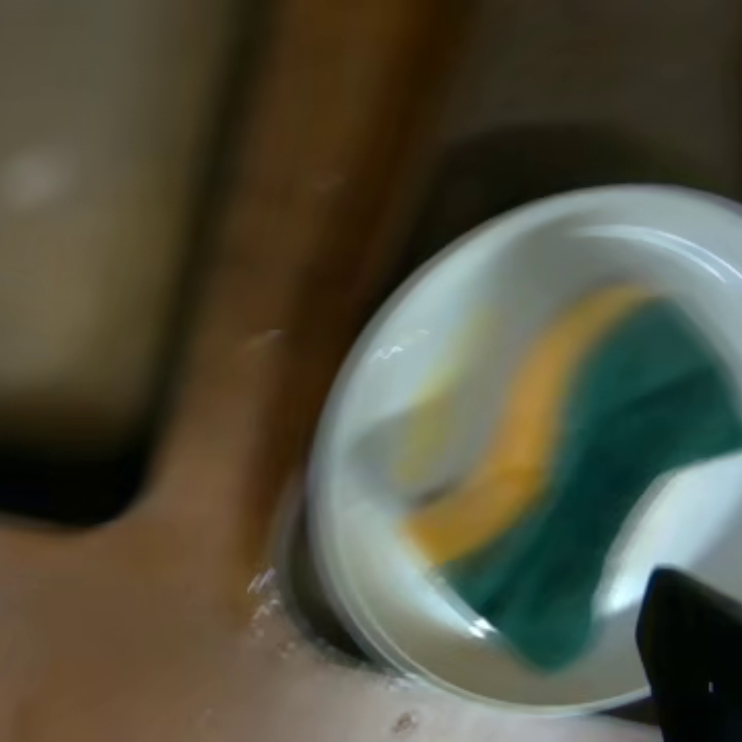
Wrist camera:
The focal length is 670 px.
Prompt: Which way is the sponge at pixel (584, 475) from the fingertips, left or right, and how far?
[A] left by 3.3in [B] right by 3.3in
Response: [B] right by 3.3in

Prompt: Would the hand remain short of the sponge at pixel (584, 475) following a 2in forward move along its axis?
[A] Yes [B] No
Response: [A] Yes

